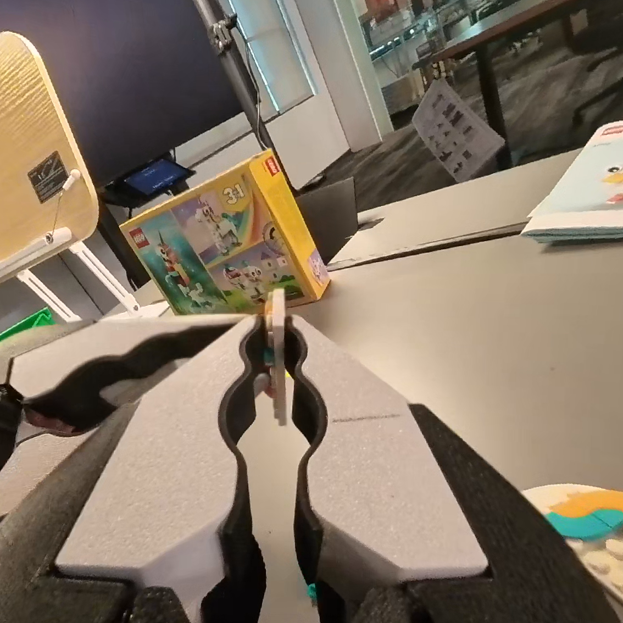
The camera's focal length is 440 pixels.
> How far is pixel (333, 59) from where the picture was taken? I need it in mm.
5134
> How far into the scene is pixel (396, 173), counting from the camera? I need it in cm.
380.4
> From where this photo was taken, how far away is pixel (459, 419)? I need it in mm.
231
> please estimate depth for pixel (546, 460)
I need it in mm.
191
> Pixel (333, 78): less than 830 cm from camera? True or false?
true
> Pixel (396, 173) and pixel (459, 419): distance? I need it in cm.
379.2
